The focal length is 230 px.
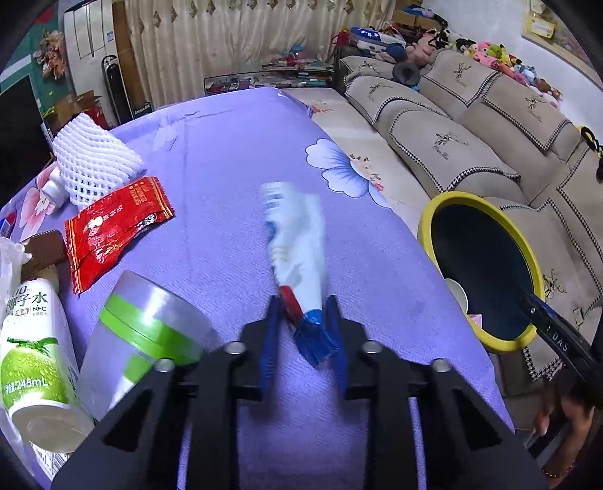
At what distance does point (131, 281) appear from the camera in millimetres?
80

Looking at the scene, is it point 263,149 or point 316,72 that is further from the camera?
point 316,72

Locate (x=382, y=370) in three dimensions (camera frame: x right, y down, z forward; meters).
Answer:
(0.027, 0.039, 0.063)

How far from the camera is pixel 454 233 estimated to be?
0.312 m

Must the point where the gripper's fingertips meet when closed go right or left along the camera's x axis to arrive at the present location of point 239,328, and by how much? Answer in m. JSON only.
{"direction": "left", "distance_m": 0.033}

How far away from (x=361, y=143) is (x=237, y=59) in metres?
1.881

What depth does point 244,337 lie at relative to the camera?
0.085m

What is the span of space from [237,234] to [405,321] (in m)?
0.125

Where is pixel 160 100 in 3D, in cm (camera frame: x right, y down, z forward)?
(-157.3, -167.5, 187.6)

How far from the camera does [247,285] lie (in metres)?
0.137

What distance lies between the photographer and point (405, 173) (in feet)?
3.581

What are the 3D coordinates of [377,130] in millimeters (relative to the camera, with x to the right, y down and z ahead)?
(523, -792, 1355)

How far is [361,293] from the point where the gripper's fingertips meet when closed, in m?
0.040

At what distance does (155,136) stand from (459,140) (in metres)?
1.189

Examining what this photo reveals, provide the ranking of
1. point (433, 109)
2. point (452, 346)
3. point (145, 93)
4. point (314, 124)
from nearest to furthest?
1. point (452, 346)
2. point (314, 124)
3. point (433, 109)
4. point (145, 93)

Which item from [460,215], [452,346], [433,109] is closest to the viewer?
[452,346]

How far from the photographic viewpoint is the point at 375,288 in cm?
14.1

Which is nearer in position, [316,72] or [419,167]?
[419,167]

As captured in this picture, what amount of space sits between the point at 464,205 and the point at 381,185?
0.786 m

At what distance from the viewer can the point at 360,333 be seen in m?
0.087

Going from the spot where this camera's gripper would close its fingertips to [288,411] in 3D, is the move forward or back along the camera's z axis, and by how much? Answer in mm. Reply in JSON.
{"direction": "back", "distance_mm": 33}

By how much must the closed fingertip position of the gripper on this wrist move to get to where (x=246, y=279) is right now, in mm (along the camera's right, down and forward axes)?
(-32, -16, 9)

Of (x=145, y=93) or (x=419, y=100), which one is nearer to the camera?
(x=419, y=100)

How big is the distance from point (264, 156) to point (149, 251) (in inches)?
5.30

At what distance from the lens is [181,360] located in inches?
2.91

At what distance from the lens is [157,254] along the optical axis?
14.5 cm

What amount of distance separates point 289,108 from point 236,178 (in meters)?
0.147
